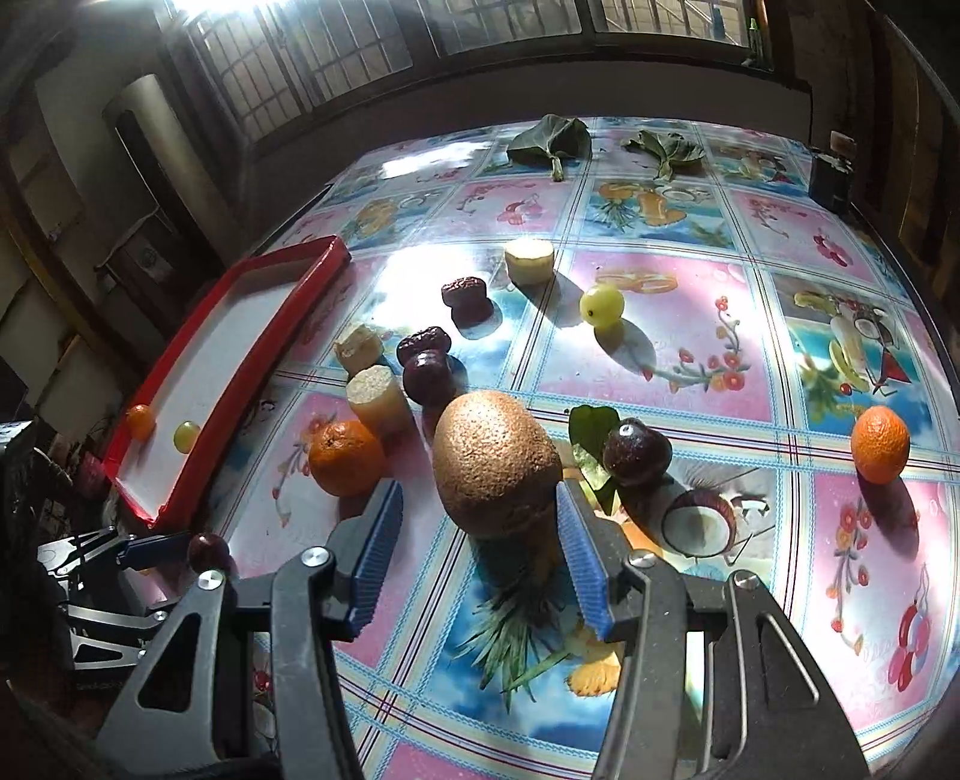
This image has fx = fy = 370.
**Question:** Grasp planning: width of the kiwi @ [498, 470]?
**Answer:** Approximately 44 mm

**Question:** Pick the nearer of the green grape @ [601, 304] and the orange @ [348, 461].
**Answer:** The orange

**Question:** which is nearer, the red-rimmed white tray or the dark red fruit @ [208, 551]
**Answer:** The dark red fruit

